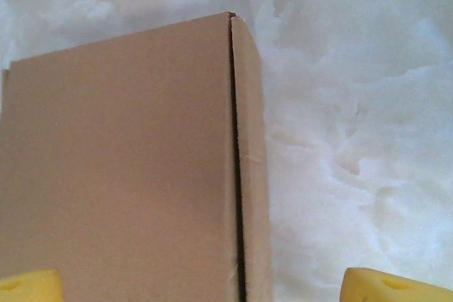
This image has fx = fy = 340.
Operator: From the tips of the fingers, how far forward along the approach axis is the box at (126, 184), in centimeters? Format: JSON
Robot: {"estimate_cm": 6.6}
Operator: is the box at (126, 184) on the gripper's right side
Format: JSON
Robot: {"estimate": false}
